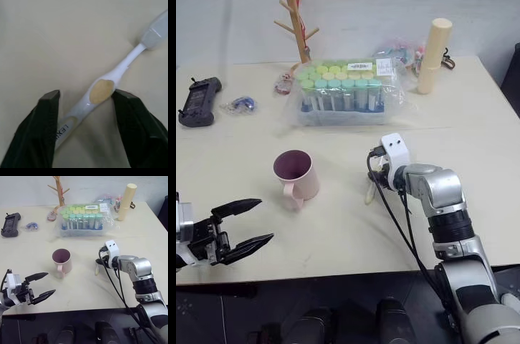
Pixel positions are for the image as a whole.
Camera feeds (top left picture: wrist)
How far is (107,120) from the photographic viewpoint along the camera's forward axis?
0.325ft

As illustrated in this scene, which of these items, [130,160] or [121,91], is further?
[121,91]

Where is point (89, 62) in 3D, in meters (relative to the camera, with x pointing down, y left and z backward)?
(-0.017, -0.005, -0.111)

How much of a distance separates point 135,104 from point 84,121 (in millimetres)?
43

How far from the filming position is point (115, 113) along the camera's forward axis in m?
0.097

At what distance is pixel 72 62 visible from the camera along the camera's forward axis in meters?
0.114

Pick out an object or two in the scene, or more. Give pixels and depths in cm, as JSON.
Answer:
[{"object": "toothbrush", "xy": [101, 95], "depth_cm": 9.8}]

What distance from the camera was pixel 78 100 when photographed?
10.2cm

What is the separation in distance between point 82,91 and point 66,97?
0.013m

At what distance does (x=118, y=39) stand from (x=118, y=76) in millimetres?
34

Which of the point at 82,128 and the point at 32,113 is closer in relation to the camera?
the point at 32,113

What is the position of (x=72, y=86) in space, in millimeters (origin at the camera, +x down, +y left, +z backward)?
(2, 9, -105)

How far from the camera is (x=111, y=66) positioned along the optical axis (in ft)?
0.353

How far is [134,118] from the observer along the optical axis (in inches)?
2.60

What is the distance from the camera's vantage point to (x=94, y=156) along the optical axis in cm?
9.3

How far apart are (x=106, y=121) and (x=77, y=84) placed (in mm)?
34

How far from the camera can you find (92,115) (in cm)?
10.2
